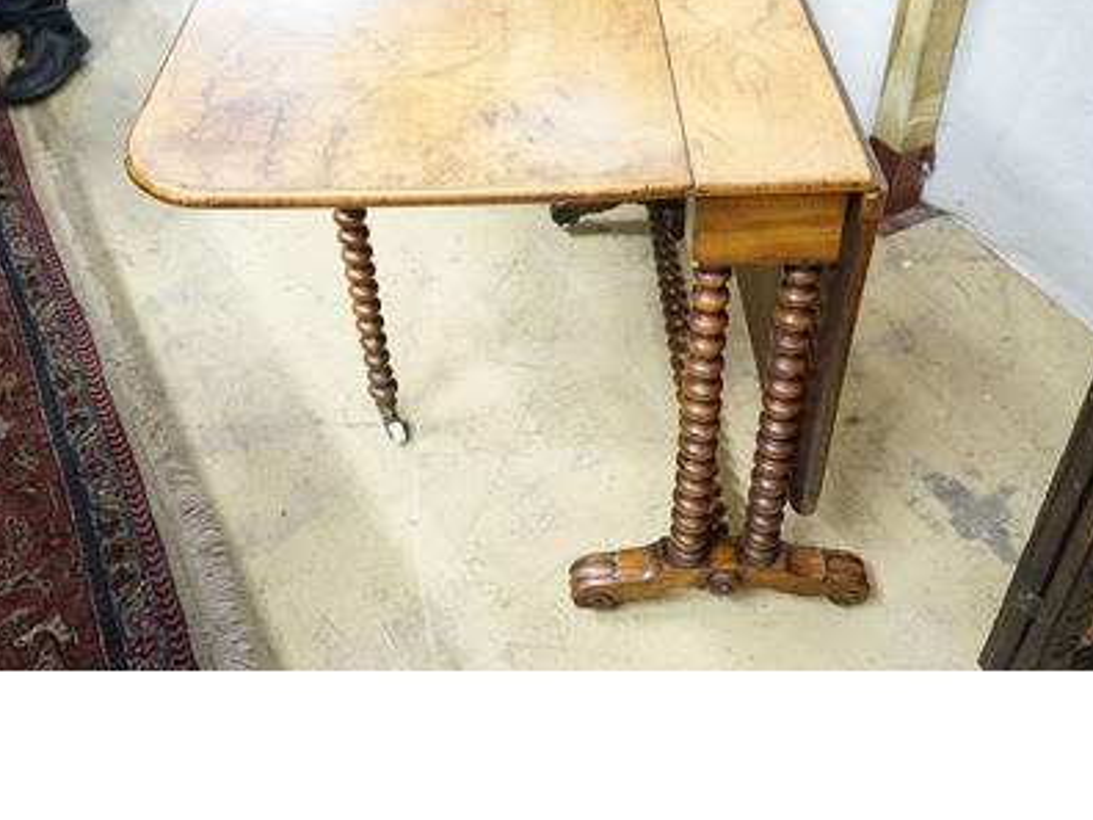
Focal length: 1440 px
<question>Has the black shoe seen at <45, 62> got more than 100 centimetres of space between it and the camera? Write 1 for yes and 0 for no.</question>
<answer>1</answer>
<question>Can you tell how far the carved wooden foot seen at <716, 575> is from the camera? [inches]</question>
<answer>73.1 inches</answer>
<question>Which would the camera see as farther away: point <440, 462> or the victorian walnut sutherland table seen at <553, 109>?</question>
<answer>point <440, 462></answer>
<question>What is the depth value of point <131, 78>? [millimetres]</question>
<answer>3060 millimetres</answer>
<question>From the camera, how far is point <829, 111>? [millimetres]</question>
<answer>1495 millimetres</answer>
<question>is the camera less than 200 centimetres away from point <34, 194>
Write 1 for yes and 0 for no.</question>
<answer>0</answer>
